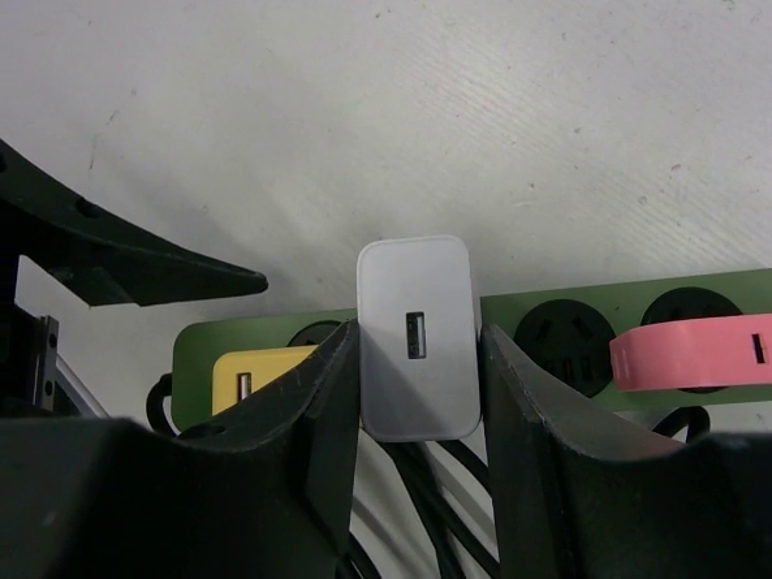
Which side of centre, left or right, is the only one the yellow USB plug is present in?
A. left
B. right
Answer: A. left
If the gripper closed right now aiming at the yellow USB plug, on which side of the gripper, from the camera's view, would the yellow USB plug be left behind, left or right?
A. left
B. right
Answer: A. left
